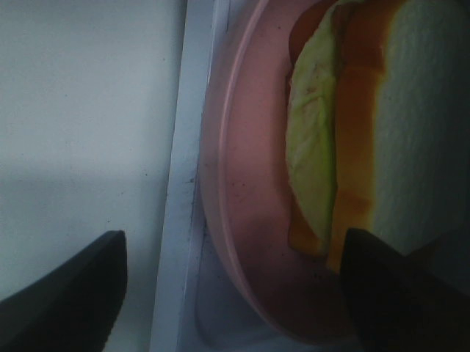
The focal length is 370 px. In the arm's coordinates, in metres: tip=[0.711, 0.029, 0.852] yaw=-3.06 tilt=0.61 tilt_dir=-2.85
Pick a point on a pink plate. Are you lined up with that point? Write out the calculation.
Pink plate: pixel (250, 183)
Going straight down, the gripper lands at: (122, 178)
Error right in the image ≈ 0.046 m
Error up in the image ≈ 0.004 m
Image right, in the arm's axes = (cos(yaw), sin(yaw)) = (cos(-3.06), sin(-3.06)) = (-0.997, -0.082)
Image up, in the arm's axes = (-sin(yaw), cos(yaw)) = (0.082, -0.997)
Move = error right · image right + error up · image up = 0.046 · (-0.997, -0.082) + 0.004 · (0.082, -0.997) = (-0.046, -0.008) m
New position = tip + move = (0.711, 0.029) + (-0.046, -0.008) = (0.665, 0.021) m
Distance to move = √((-0.046)² + (-0.008)²) = 0.047 m
Lined up (within 0.02 m)? 0.047 ≥ 0.02, so no
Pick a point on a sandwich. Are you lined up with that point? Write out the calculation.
Sandwich: pixel (367, 132)
Going straight down, the gripper lands at: (122, 178)
Error right in the image ≈ 0.082 m
Error up in the image ≈ 0.033 m
Image right, in the arm's axes = (cos(yaw), sin(yaw)) = (cos(-3.06), sin(-3.06)) = (-0.997, -0.082)
Image up, in the arm's axes = (-sin(yaw), cos(yaw)) = (0.082, -0.997)
Move = error right · image right + error up · image up = 0.082 · (-0.997, -0.082) + 0.033 · (0.082, -0.997) = (-0.079, -0.040) m
New position = tip + move = (0.711, 0.029) + (-0.079, -0.040) = (0.632, -0.011) m
Distance to move = √((-0.079)² + (-0.040)²) = 0.089 m
Lined up (within 0.02 m)? 0.089 ≥ 0.02, so no
